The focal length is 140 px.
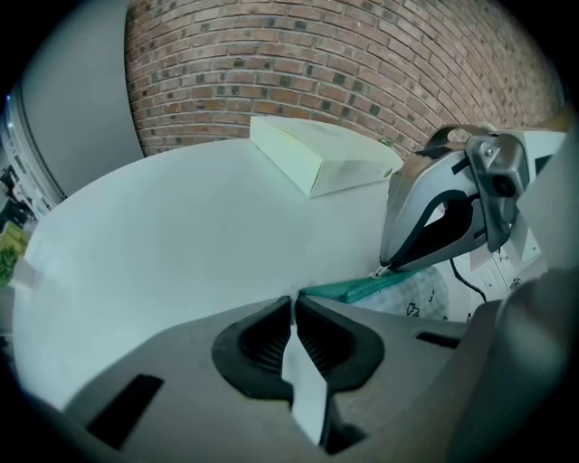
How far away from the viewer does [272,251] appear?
13.6 cm

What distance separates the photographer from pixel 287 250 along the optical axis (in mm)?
140

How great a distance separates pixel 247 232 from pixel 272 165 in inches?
5.95

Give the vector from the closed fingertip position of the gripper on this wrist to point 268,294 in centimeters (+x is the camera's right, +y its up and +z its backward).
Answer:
(-2.7, -0.3, -0.1)

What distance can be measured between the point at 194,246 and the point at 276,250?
8.4 centimetres

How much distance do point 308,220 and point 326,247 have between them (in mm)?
41

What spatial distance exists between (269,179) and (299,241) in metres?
0.119

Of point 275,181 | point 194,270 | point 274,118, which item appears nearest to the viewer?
point 194,270

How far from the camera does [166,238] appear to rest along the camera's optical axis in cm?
12.0

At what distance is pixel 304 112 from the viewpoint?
1.527 ft

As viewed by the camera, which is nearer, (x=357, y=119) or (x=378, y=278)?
(x=378, y=278)

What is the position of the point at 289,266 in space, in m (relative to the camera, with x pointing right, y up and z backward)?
(-0.001, -0.036, -0.130)

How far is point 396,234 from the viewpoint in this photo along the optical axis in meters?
0.097

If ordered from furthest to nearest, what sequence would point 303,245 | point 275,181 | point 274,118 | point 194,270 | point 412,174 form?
point 274,118
point 275,181
point 303,245
point 194,270
point 412,174

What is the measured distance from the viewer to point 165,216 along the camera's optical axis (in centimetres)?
13.4

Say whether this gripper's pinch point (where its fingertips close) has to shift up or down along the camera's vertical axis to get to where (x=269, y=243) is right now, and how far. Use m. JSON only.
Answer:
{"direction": "up", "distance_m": 0.039}

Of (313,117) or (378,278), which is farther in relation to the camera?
(313,117)

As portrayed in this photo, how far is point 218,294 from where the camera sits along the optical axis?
0.102 m

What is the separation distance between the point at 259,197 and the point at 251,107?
1.852 ft

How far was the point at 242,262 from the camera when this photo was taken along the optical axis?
12.4cm

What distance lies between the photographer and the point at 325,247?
0.495ft

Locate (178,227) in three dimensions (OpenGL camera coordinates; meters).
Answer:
(-0.127, 0.003, -0.130)

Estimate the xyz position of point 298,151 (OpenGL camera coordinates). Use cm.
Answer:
(1.2, 10.9, -17.5)

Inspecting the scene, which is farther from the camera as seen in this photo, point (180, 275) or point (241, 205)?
point (241, 205)

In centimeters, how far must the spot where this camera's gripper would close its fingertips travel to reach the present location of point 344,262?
6.3

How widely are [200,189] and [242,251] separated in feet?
0.395

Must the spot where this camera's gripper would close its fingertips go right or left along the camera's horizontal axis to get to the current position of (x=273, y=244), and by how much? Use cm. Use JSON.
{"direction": "left", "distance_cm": 2.6}
